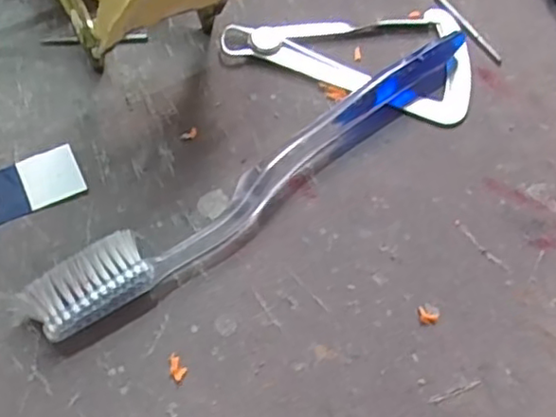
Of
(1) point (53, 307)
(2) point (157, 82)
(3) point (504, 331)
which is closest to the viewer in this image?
(1) point (53, 307)

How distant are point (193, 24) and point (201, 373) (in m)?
0.147

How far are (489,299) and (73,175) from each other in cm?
14.3

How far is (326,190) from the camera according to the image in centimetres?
23.3

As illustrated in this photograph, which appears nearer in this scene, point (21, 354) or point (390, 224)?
point (21, 354)

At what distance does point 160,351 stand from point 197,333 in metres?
0.012

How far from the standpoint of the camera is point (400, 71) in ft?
0.818

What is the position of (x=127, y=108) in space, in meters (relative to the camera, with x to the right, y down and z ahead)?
(-0.056, -0.037, 0.245)

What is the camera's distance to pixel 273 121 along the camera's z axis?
0.249 m

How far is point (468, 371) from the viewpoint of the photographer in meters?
0.202

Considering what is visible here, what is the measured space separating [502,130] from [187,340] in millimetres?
144

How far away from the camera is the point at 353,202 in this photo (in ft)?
0.763

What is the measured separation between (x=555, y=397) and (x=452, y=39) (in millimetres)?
138

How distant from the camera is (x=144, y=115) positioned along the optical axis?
0.244 metres

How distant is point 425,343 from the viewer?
0.206 meters

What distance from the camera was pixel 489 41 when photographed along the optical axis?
282 mm

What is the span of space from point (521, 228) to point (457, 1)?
0.377 ft

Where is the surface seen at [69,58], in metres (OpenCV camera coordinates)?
(-0.081, -0.058, 0.256)

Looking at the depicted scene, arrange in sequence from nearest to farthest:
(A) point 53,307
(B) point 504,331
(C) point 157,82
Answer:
(A) point 53,307, (B) point 504,331, (C) point 157,82

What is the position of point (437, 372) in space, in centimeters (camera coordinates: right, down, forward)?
(4.7, 4.9, 20.0)

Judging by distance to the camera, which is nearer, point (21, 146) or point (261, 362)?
point (261, 362)

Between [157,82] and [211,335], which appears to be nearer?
[211,335]

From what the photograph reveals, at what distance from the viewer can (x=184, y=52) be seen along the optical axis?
0.864 ft
